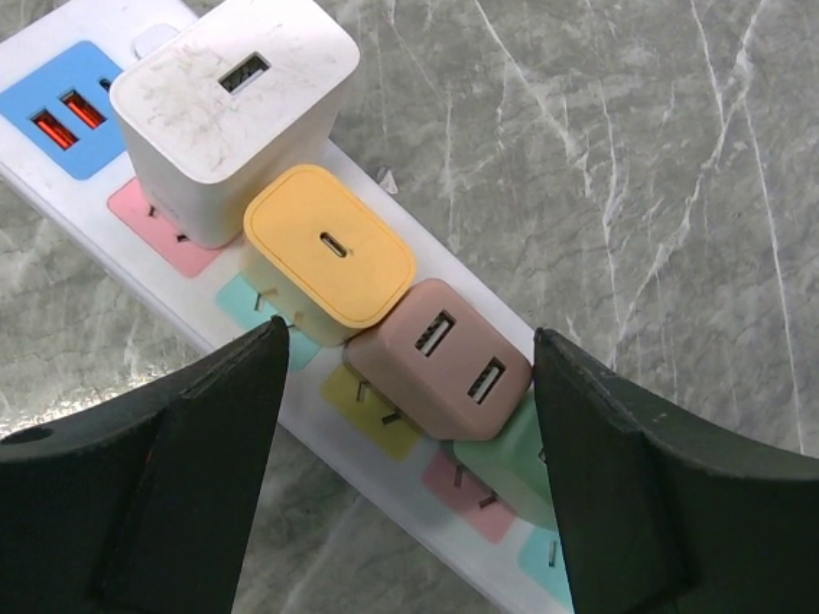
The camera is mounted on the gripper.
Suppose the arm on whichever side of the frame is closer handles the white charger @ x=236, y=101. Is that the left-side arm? yes
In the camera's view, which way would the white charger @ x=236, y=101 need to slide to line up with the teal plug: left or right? right
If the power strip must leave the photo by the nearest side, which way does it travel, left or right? left
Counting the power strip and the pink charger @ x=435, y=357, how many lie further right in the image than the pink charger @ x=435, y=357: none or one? none
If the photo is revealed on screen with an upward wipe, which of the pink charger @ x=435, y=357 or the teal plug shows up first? the teal plug
